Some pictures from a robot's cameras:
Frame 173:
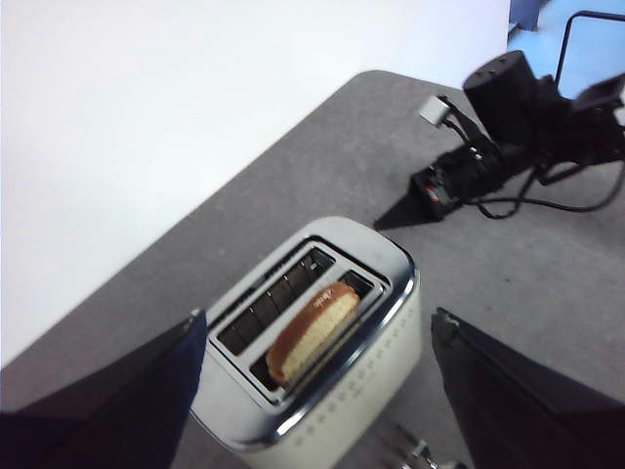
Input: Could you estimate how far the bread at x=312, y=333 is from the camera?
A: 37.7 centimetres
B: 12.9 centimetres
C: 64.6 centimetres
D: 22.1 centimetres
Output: A
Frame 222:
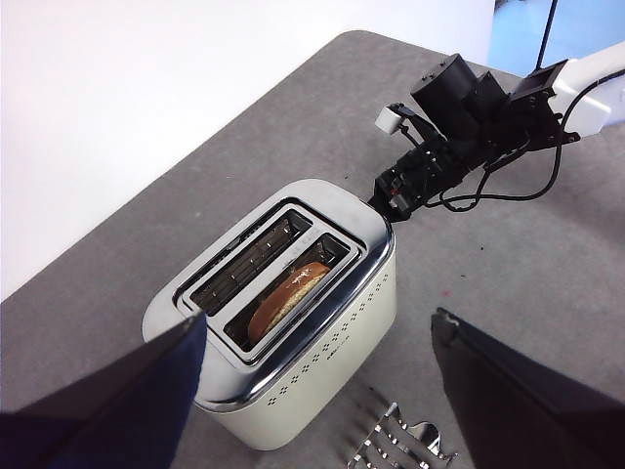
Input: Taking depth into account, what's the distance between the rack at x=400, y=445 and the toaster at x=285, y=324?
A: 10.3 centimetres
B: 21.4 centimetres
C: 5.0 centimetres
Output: B
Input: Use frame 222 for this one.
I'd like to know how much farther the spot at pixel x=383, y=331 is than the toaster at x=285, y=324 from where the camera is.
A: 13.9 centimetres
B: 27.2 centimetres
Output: A
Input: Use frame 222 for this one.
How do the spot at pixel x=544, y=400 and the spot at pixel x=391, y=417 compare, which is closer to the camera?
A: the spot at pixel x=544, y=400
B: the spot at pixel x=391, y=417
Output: A
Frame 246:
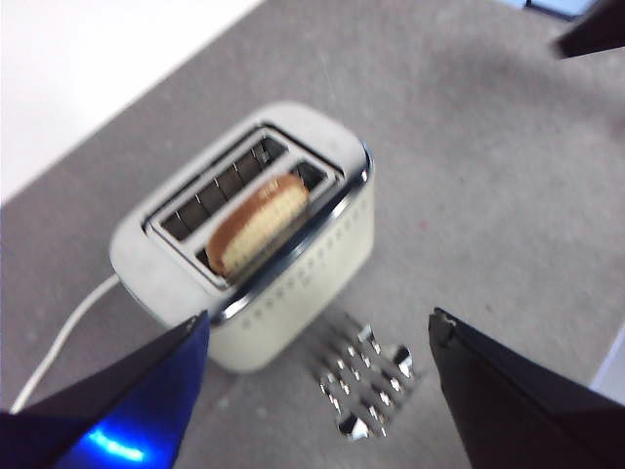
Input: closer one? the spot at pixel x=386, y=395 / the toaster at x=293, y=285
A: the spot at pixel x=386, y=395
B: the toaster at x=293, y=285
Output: B
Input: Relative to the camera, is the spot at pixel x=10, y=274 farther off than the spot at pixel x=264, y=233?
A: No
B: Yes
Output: B
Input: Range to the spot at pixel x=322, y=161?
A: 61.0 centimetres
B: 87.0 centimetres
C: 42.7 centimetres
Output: C
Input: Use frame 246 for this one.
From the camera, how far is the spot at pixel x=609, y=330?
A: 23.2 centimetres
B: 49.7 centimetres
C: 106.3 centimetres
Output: B
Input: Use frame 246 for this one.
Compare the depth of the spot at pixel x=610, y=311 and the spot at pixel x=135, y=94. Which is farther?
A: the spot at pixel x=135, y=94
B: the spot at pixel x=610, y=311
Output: A
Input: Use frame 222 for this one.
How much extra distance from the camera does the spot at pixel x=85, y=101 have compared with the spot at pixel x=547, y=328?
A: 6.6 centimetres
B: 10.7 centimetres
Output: B
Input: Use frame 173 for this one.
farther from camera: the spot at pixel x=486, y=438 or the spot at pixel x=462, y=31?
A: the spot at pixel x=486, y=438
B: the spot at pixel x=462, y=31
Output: B
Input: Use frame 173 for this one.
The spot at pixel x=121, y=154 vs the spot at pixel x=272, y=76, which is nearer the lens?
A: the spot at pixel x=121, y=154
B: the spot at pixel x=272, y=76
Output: A
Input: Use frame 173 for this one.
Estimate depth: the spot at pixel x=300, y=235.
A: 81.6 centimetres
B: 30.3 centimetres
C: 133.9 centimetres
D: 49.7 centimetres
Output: D
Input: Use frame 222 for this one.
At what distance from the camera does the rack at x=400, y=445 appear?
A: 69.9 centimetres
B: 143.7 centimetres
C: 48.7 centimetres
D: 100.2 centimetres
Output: C
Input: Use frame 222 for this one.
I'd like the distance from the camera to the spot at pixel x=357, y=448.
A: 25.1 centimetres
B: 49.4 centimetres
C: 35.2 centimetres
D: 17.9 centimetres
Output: B
